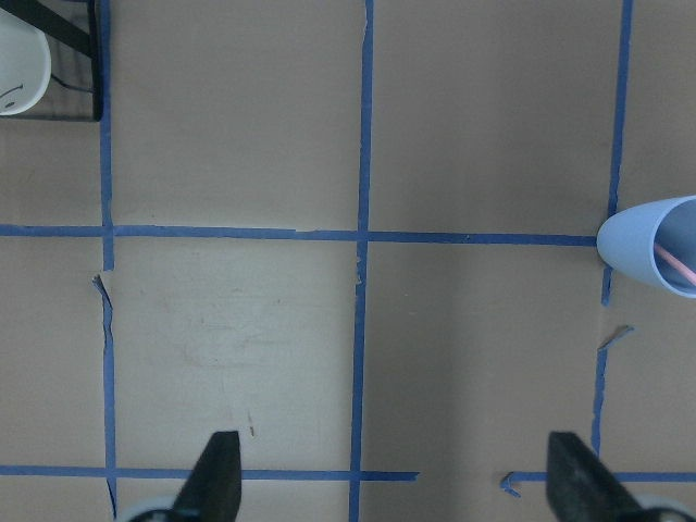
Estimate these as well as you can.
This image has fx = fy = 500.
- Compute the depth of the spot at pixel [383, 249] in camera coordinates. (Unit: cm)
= 47.8
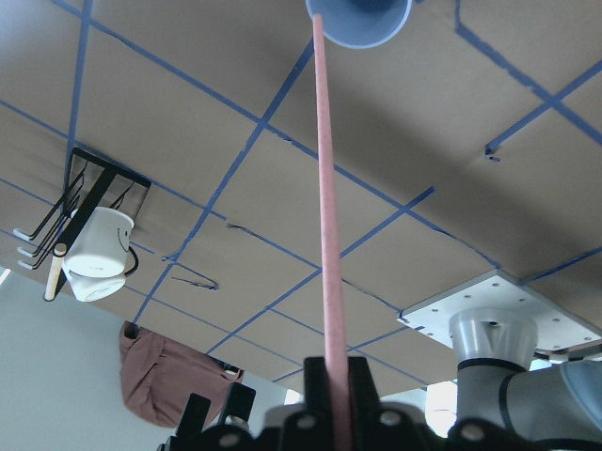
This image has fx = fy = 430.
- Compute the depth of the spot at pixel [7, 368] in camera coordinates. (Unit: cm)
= 176.6
